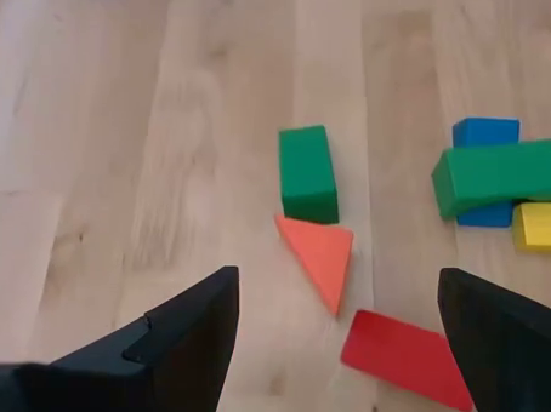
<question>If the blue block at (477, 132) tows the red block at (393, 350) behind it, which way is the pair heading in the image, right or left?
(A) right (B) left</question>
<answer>(A) right</answer>
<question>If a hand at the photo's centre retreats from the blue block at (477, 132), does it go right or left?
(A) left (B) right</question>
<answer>(A) left</answer>
